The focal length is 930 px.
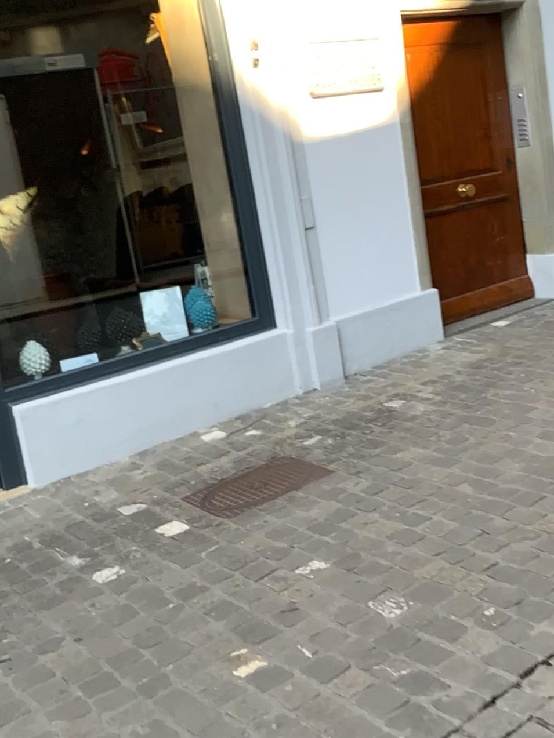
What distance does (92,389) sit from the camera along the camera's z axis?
4.17 metres

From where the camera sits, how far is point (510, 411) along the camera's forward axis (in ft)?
12.6

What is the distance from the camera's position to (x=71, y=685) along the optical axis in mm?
2439

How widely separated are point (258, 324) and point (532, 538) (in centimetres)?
226

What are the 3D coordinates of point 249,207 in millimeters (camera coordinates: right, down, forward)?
(-140, -820, 4680)

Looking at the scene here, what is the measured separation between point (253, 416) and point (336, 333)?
0.65 metres

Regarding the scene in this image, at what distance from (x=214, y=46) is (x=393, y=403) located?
80.8 inches

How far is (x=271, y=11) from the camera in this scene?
174 inches

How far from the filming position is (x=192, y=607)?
2743mm

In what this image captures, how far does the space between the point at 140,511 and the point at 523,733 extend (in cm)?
186

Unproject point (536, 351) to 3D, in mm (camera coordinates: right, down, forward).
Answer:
(1290, -89, 4585)

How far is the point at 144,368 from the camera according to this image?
4.30 metres

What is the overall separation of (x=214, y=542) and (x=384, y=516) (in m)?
0.57

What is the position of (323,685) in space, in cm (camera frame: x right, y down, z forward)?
(11, 76, 227)

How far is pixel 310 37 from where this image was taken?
456 cm

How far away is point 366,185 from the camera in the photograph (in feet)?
16.0

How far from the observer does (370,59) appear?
15.8 ft
